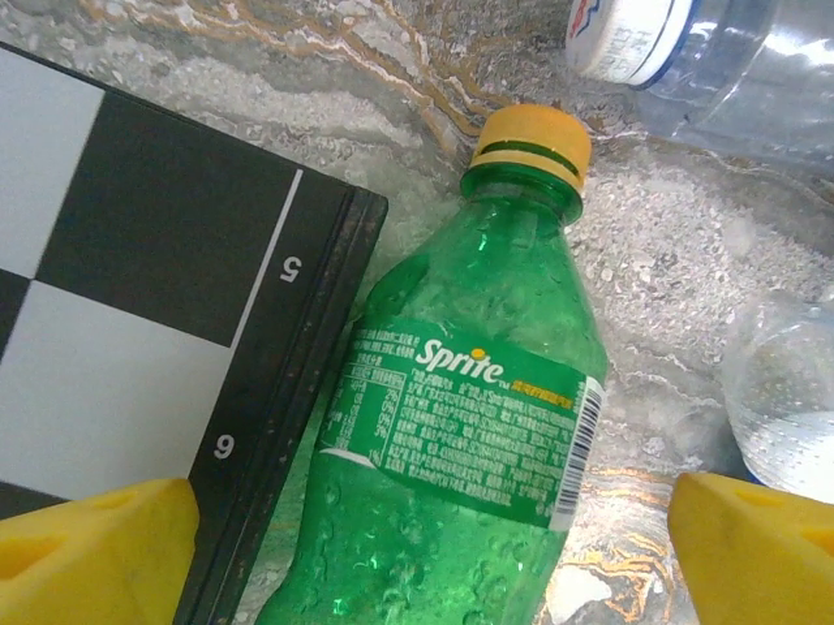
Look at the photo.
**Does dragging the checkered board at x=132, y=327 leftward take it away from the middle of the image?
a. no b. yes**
b.

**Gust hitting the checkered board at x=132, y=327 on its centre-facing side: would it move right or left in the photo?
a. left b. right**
a.

